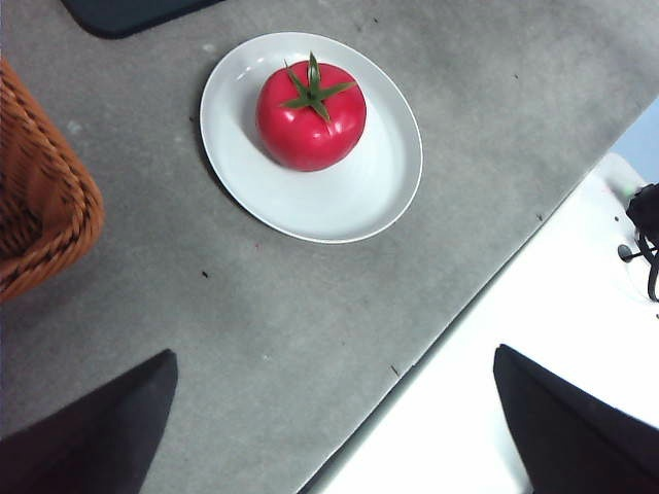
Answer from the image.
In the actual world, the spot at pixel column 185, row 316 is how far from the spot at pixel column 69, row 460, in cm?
That's roughly 24.5 cm.
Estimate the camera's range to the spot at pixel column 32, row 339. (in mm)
Around 284 mm.
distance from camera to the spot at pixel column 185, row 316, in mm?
The spot at pixel column 185, row 316 sits about 319 mm away.
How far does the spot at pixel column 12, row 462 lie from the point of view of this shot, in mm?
That's 73 mm.
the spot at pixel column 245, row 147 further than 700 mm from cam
No
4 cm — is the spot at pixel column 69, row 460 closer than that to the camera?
No
